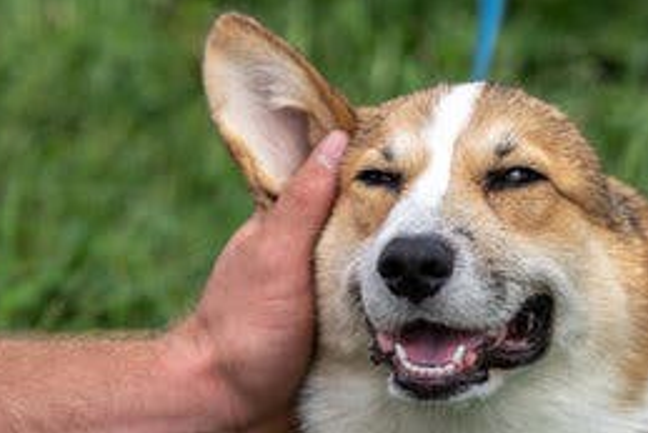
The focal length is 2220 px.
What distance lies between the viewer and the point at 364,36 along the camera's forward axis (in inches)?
212

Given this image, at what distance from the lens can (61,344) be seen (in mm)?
2840

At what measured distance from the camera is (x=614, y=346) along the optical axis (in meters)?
2.97

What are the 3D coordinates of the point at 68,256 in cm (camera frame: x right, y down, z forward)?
(-50, 8, 440)

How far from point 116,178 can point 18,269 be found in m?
0.60

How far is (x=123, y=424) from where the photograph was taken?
277 cm

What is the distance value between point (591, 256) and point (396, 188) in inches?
11.0

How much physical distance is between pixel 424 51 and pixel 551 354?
8.02 feet

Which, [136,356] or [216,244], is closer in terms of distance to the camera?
[136,356]

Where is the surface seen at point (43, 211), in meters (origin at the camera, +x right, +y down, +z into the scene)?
(-0.58, -0.01, 4.61)

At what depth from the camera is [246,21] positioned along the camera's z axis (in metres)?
2.98

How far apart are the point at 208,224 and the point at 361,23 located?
97cm

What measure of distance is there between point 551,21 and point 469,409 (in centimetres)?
265

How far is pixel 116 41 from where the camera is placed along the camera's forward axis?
5366mm

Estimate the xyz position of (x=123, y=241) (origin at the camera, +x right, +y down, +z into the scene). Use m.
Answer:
(-0.40, 0.05, 4.47)

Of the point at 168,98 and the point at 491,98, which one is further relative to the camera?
the point at 168,98

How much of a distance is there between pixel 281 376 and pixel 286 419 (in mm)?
98

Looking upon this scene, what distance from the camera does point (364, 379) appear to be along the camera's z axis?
291cm

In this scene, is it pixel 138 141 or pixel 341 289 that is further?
pixel 138 141

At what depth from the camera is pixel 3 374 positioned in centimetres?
277

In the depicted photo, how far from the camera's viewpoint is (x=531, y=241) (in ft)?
9.59
